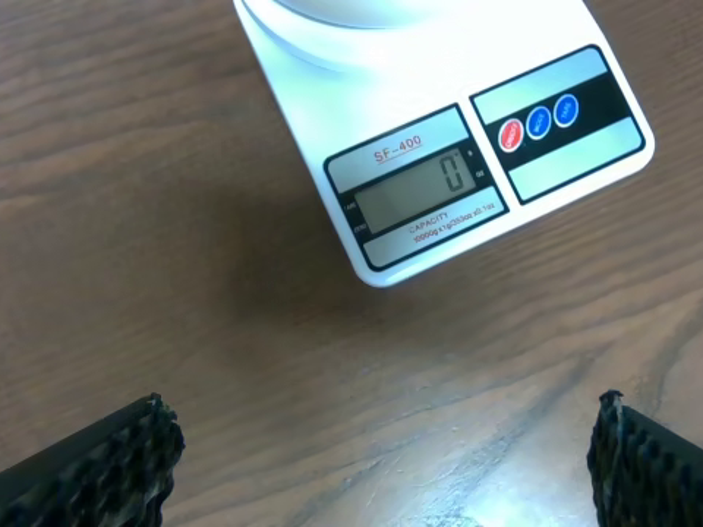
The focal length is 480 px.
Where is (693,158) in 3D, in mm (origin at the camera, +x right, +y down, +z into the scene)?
(168, -52, 219)

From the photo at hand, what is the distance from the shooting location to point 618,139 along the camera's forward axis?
208mm

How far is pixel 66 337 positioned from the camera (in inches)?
8.98

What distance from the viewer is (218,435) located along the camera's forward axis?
8.43 inches

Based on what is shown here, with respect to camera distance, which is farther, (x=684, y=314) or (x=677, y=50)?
(x=677, y=50)

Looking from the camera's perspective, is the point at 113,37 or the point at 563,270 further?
the point at 113,37

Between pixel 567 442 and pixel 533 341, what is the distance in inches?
1.79

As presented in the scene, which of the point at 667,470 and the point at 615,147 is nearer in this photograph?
the point at 667,470

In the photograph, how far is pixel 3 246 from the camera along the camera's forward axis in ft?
0.785

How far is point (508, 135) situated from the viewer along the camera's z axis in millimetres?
211

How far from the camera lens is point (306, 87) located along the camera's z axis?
218mm

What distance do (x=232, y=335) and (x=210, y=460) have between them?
0.054m

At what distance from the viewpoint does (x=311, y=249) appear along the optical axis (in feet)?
0.743

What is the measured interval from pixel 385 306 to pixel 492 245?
5.8cm

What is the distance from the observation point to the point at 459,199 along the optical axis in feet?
0.686

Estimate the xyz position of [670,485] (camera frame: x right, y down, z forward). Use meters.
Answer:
(0.053, 0.037, 0.074)

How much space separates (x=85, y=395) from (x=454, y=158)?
19.7cm
